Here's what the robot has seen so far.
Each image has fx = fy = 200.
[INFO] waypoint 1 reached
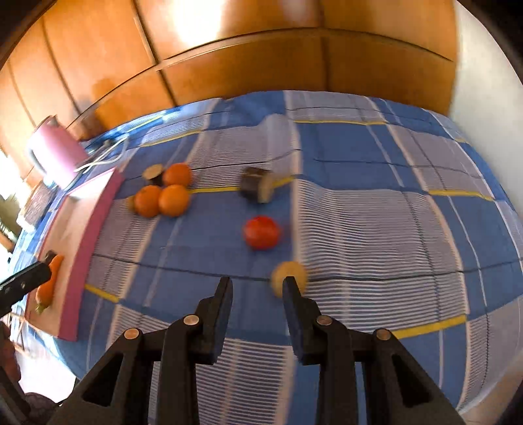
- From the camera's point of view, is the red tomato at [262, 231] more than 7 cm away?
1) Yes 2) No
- 1
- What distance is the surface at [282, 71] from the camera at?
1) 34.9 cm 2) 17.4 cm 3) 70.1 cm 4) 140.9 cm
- 1
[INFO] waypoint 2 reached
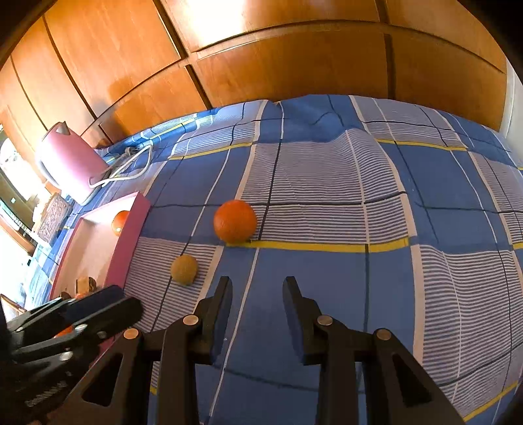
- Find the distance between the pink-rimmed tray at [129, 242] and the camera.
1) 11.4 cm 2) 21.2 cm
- 2
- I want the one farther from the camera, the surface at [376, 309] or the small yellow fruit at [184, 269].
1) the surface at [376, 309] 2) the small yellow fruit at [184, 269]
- 2
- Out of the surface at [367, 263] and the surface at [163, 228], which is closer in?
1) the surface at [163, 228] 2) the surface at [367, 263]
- 2
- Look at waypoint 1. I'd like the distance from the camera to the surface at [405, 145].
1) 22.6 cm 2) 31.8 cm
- 1
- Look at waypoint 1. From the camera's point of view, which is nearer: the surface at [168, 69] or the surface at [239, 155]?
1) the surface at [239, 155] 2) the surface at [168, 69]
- 1
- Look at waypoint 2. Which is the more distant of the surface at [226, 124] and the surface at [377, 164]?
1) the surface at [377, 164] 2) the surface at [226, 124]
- 2
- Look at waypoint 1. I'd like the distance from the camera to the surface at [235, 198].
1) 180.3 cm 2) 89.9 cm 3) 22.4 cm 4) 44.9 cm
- 3
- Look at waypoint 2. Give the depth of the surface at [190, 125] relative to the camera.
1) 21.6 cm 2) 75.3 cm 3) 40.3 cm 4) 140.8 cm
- 3
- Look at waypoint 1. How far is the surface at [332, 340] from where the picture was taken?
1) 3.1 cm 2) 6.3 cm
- 2
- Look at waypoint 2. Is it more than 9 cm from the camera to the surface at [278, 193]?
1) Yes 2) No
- 1
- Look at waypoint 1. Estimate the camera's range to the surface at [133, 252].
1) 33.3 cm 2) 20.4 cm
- 2
